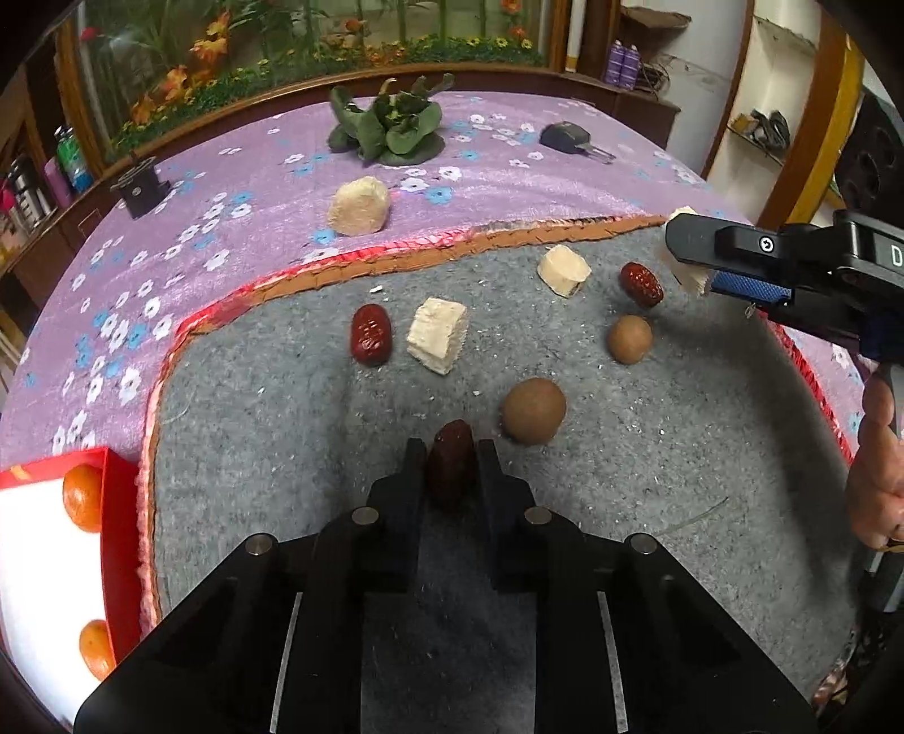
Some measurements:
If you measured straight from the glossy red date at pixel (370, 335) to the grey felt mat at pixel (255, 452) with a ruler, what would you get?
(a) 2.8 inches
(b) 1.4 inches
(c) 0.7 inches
a
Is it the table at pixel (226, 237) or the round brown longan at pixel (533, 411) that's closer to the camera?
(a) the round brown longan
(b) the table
a
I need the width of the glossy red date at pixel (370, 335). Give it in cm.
1.8 centimeters
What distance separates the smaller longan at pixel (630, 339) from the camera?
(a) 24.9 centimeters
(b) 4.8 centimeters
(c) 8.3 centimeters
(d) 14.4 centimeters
d
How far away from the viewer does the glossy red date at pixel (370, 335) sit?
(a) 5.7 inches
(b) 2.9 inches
a
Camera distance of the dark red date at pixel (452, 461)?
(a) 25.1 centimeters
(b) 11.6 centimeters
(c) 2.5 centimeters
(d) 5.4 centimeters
b
